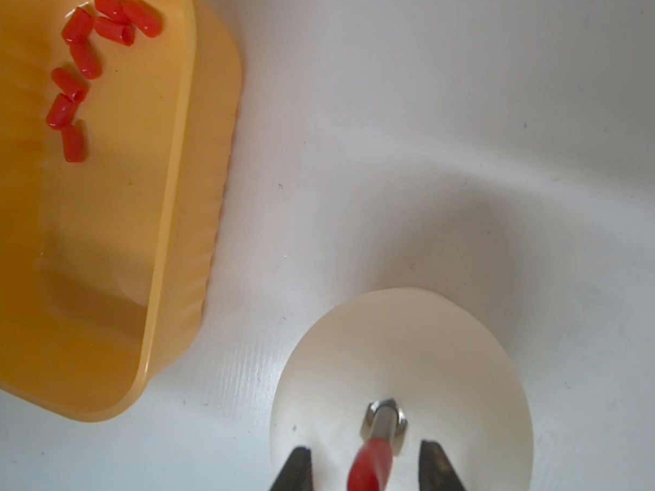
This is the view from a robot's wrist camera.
The red sleeve seen at (365, 477) and pixel (23, 331) sit about 289mm from each other.
When pixel (517, 59) and the red sleeve seen at (365, 477) are compared by distance to the camera, the closer is the red sleeve seen at (365, 477).
Judging by eye, pixel (587, 136) is 188mm from the camera.
Pixel (615, 207) is at a depth of 187mm.
Judging by eye, pixel (445, 233) is 214mm from the camera.
The real-world distance between pixel (615, 207) and pixel (445, 233) is approximately 92mm.
A straight line from pixel (517, 59) to pixel (413, 254) would be 116mm long.
